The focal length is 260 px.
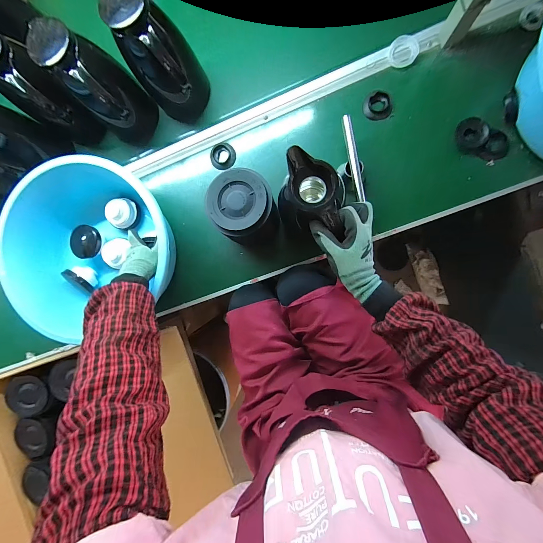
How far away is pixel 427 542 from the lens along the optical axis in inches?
6.67

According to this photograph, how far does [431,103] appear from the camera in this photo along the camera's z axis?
1.774 feet

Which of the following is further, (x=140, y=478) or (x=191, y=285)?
(x=191, y=285)

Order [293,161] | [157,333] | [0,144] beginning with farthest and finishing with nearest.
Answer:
1. [0,144]
2. [157,333]
3. [293,161]

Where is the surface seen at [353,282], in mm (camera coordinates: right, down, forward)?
(127, 17, 396)

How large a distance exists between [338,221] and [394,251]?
1016mm

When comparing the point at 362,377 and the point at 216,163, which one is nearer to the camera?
the point at 362,377

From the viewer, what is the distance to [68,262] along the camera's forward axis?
631 millimetres

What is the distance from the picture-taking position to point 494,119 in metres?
0.523

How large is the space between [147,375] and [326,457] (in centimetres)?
26.0

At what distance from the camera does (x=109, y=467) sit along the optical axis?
0.245 metres

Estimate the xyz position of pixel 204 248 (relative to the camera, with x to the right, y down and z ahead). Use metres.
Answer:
(-0.165, -0.056, 0.628)

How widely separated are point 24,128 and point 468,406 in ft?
3.164

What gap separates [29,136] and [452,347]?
924 millimetres

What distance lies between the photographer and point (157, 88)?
53.7 centimetres

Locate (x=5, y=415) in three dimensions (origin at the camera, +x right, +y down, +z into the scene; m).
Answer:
(-0.783, 0.425, 0.753)

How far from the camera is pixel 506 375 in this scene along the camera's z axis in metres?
0.294

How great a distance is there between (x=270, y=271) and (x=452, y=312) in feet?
3.113

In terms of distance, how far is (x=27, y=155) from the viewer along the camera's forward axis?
1.990 ft

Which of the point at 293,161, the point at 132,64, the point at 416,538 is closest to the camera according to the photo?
the point at 416,538

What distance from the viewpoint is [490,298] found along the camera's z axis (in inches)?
32.17

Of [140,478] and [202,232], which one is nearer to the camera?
[140,478]

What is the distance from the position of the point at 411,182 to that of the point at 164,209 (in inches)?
22.73
